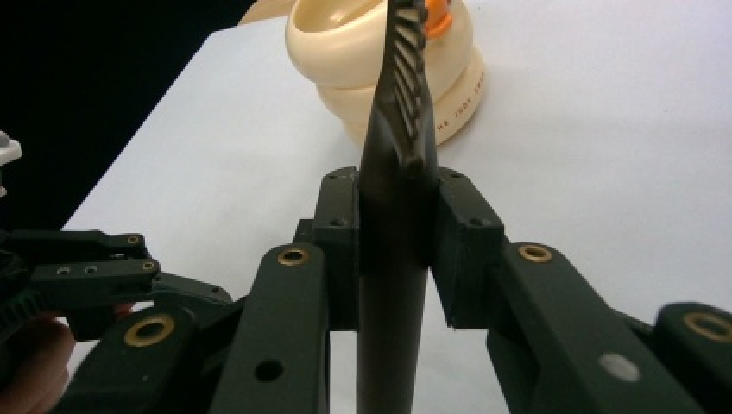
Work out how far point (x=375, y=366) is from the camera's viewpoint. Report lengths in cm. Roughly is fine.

I'd say 12 cm.

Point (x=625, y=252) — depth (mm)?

It's roughly 166 mm from the lens.

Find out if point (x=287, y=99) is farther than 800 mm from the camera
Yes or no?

No

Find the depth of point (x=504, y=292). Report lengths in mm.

72 mm or so.

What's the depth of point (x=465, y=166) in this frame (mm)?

231 mm.

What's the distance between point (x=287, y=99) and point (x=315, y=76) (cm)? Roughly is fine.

I get 17 cm.

